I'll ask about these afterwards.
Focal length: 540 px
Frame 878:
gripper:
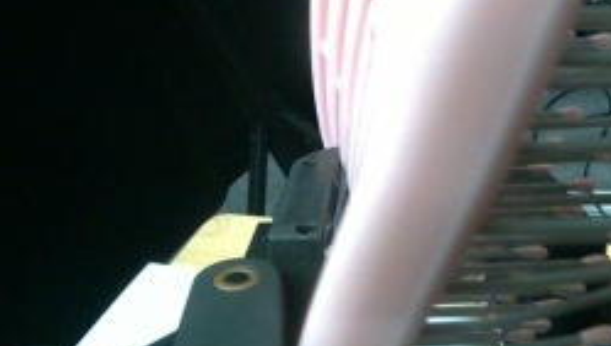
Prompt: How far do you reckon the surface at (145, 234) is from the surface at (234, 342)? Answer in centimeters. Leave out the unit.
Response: 134.7

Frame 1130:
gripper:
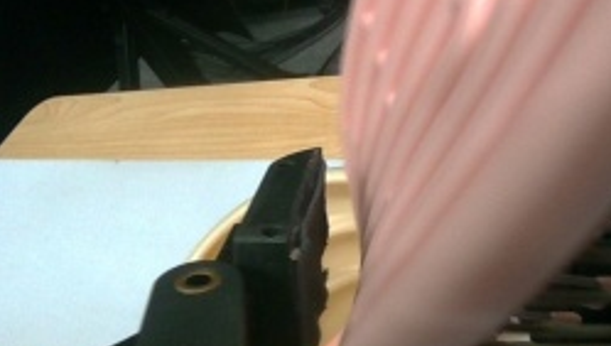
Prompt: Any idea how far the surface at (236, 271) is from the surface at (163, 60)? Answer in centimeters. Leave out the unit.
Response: 147.0

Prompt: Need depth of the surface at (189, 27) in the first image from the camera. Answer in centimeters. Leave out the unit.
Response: 140.5

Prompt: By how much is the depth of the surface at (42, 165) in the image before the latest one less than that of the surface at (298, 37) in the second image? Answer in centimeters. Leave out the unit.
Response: 36.9

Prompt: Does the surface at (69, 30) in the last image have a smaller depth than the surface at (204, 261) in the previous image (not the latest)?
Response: No.

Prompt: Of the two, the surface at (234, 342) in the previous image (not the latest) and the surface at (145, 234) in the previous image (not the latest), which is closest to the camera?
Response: surface at (234, 342) in the previous image (not the latest)

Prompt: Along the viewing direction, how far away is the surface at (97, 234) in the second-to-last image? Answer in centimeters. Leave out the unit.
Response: 123.3

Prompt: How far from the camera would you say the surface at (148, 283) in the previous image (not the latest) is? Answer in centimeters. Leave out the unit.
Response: 56.9

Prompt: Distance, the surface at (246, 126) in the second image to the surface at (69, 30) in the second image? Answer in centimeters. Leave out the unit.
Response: 112.2

